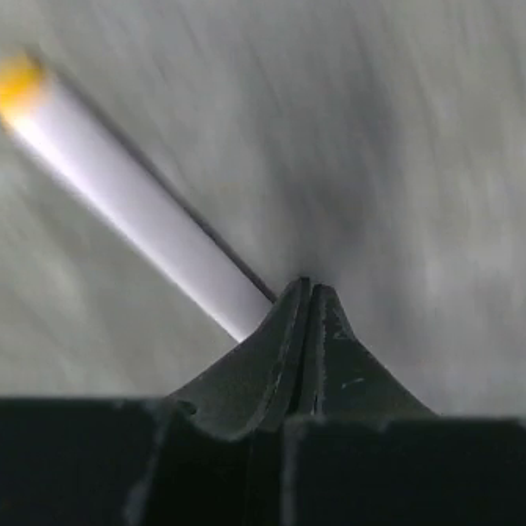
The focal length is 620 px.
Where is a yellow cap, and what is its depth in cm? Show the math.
Location: (14, 82)
Opposite edges: (2, 62), (31, 107)
Apparent span = sqrt((31 - 2)^2 + (107 - 62)^2) = 54 px
Physical span ≈ 1.1 cm
Depth = focal length * physical span / apparent span = 620 * 1.1 / 54 = 12.6 cm
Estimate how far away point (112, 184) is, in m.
0.13
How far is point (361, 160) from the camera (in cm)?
13.7
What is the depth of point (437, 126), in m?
0.13
